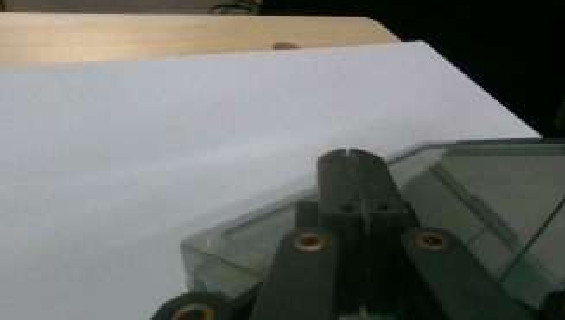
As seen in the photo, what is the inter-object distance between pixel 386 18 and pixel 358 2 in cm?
13.5

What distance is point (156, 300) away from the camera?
0.608 ft

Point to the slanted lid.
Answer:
[505, 201]

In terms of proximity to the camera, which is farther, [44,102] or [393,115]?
[393,115]

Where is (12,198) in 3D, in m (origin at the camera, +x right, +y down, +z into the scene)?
(-0.135, 0.019, 0.198)

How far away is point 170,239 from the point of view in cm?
20.9

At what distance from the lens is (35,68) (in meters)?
0.264

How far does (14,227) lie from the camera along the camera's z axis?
0.619 feet

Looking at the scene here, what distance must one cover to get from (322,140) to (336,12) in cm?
114.4

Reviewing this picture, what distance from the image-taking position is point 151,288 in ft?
0.618

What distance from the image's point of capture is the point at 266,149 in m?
0.283

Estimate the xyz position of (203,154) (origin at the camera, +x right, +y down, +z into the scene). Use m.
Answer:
(-0.053, -0.004, 0.259)

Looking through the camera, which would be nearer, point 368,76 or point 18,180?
point 18,180

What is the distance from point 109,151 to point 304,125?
0.151 m

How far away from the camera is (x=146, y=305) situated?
18.2cm

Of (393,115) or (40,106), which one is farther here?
(393,115)

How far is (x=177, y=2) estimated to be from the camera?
1.800 m

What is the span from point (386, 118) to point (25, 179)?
294 mm
